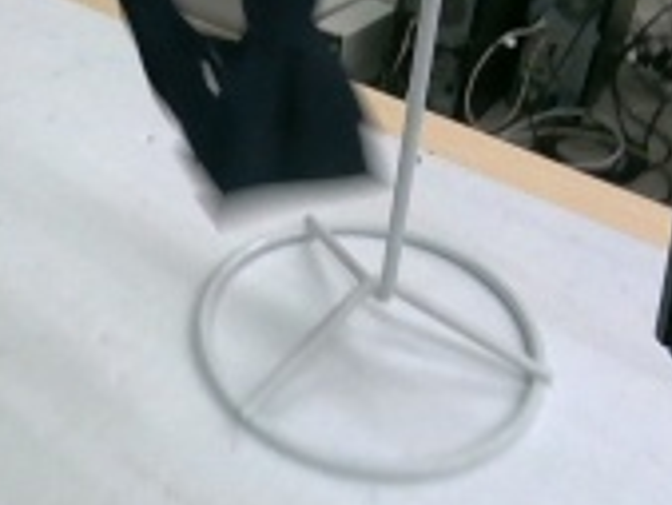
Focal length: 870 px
[request] Work out how far point (650,467) is from the camera's viewpoint. Use centimetres. Tell me briefly.
[reply] 32.2 cm.
[request] Point (25,491) from point (546,411), distance? Use centimetres. Tell me briefly.
[reply] About 18.7 cm.
[request] Who's closer to the camera, point (463,232) or point (530,105)? Tell me briefly.
[reply] Should be point (463,232).
[request] I'm trying to tell which is farther from the camera, point (25,491) or point (332,403). Tell me briefly.
[reply] Point (332,403).
[request] Can you measure point (332,403) to point (530,105)? Use centimetres. Tell me briefly.
[reply] Around 158.5 cm.
[request] Find the depth of point (379,379). Use centimetres. Tell me briefly.
[reply] Roughly 33.6 cm from the viewpoint.
